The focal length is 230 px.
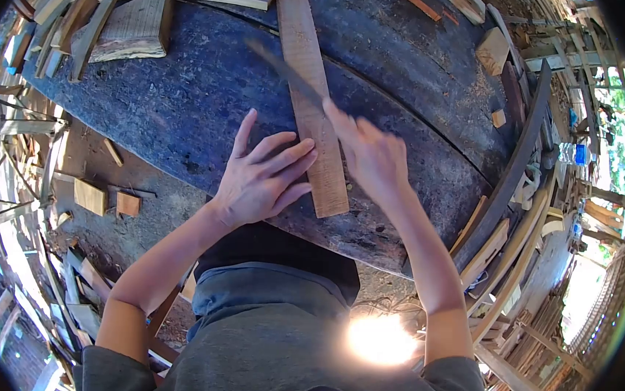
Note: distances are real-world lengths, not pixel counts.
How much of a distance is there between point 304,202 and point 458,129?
1.087 ft

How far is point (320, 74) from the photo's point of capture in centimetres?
28.3

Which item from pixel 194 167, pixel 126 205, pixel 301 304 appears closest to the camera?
pixel 194 167

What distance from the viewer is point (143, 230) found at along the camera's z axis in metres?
0.915

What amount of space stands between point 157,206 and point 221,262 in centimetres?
78.3

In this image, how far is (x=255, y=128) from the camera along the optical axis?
298 millimetres

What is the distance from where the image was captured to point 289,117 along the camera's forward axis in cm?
30.3

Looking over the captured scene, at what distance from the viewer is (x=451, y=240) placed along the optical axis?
0.406 m

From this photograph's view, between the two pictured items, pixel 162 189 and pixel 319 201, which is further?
pixel 162 189

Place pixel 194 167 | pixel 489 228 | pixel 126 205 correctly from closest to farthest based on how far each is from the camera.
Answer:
pixel 194 167 < pixel 489 228 < pixel 126 205

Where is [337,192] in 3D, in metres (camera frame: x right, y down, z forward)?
(0.036, -0.004, 0.327)

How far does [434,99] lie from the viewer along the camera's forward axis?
342mm

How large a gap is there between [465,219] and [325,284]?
330 millimetres

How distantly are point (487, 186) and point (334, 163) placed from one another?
1.288ft

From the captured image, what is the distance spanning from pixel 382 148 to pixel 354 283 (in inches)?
11.91

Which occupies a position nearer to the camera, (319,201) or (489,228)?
(319,201)

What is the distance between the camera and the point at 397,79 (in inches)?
12.62

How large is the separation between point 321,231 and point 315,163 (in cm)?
10.7

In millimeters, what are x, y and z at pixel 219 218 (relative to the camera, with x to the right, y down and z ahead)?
(-120, 30, 273)

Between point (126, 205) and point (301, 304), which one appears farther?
point (126, 205)

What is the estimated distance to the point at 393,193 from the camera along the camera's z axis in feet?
0.909

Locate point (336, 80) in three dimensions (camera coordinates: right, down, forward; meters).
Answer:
(0.038, -0.172, 0.307)

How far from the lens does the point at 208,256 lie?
39.5cm
